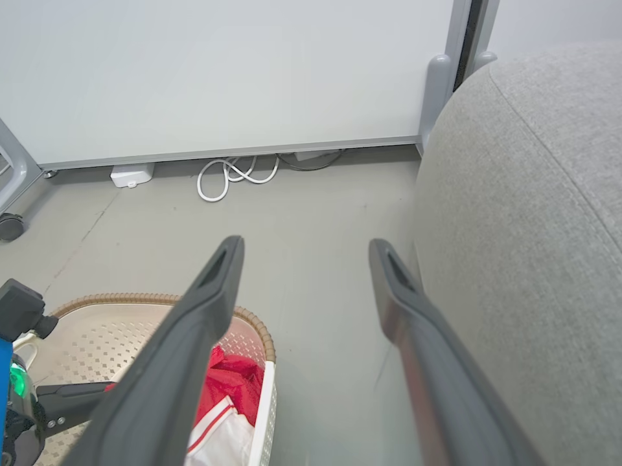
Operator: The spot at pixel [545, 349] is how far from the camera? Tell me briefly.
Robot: Close to 6.2 inches.
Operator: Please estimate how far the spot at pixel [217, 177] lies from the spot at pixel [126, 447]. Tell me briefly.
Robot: About 30.4 inches, straight-line.
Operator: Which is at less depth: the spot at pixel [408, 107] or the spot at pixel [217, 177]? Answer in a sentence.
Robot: The nearer one is the spot at pixel [408, 107].
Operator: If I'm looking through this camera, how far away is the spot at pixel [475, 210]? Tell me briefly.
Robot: Roughly 9.5 inches from the viewpoint.
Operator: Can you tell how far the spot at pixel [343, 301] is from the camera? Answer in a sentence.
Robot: The camera is 20.2 inches from the spot at pixel [343, 301].
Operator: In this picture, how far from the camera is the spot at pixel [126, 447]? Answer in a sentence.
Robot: It's about 2.0 inches away.
